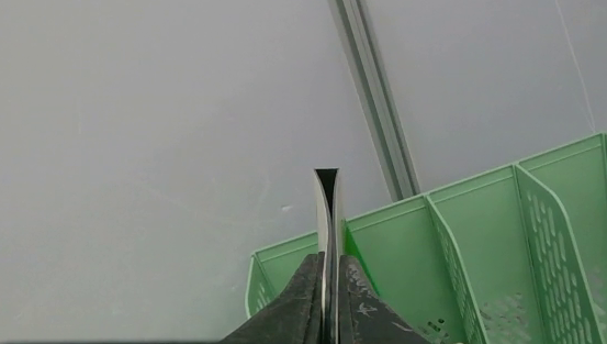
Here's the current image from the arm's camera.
Tell me the distance between the camera and the surface at (363, 45). (Unit: centimetres) Format: JSON
Answer: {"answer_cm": 55.2}
If I drew a straight line from the surface at (463, 77) to the surface at (469, 208), how long would it be in centimetres? Format: JSON
Answer: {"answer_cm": 17.5}
How far back from the lens is the surface at (530, 128) in centimetres? Format: JSON
Answer: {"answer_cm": 50.3}
